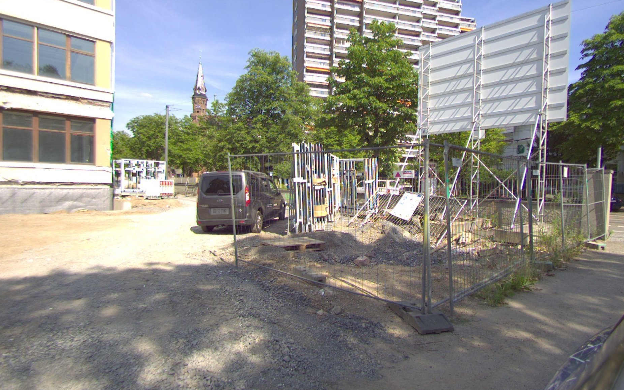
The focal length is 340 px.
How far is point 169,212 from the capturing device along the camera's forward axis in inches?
651

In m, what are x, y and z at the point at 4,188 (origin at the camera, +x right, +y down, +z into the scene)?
(-14.83, -0.32, 16.14)

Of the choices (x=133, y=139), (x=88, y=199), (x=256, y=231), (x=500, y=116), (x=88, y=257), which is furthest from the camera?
(x=133, y=139)

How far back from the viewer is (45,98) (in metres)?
17.1

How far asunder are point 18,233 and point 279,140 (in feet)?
64.2

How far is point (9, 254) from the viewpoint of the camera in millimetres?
6719

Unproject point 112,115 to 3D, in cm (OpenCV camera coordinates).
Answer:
(-1140, -438, 1904)

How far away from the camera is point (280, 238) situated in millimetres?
8398

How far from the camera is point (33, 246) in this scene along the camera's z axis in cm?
765

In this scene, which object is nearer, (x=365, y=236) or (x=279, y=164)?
(x=279, y=164)

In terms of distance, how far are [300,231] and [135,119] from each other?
174ft

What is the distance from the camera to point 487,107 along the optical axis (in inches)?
459

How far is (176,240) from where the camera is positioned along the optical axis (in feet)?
28.3

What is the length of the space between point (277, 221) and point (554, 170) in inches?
1163

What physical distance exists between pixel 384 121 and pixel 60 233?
17.7m

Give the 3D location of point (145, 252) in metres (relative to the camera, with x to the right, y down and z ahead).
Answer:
(-3.57, 1.18, 7.21)

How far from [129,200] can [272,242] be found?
1657 cm

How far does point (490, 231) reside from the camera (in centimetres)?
1047

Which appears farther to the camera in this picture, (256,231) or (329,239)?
(256,231)

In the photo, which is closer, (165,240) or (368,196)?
(165,240)

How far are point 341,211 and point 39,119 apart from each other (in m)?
17.2

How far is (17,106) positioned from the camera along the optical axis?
16.3 metres

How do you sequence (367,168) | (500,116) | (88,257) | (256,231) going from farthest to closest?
(367,168) → (500,116) → (256,231) → (88,257)
